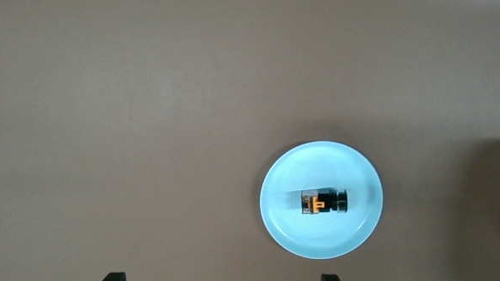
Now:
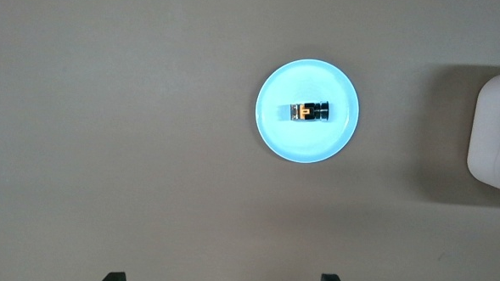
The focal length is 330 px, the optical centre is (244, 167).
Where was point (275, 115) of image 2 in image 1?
[282, 202]
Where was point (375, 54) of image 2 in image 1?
[401, 129]
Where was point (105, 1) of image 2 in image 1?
[79, 77]
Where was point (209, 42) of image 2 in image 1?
[202, 120]
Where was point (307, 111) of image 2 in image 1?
[322, 204]
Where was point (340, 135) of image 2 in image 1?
[361, 225]
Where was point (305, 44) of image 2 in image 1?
[316, 120]
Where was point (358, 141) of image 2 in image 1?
[382, 229]
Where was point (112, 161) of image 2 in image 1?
[96, 256]
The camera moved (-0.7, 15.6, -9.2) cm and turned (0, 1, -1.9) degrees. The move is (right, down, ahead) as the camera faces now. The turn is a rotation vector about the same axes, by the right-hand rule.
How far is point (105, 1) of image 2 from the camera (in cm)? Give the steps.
Same point in image 1: (79, 77)
Lens distortion: small
Without the rotation = (79, 77) rotated by (0, -1, 1.9) degrees = (75, 71)
Disparity in y = 71 - 1 = 70 px
Pixels from centre = 71 - 167 = -96 px
Depth = (focal length × move down - pixels from centre × move ahead) / disparity = (330 × 15.6 - (-96) × (-9.2)) / 70 = (5148 - 883.2) / 70 = 4264.8 / 70 = 60.9 cm
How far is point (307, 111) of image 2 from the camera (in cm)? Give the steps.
Same point in image 1: (322, 204)
Lens distortion: small
Without the rotation = (322, 204) rotated by (0, -1, 1.9) degrees = (315, 206)
Disparity in y = 206 - 111 = 95 px
Pixels from centre = 206 - 167 = 39 px
Depth = (focal length × move down - pixels from centre × move ahead) / disparity = (330 × 15.6 - 39 × (-9.2)) / 95 = (5148 - (-358.8)) / 95 = 5506.8 / 95 = 58.0 cm
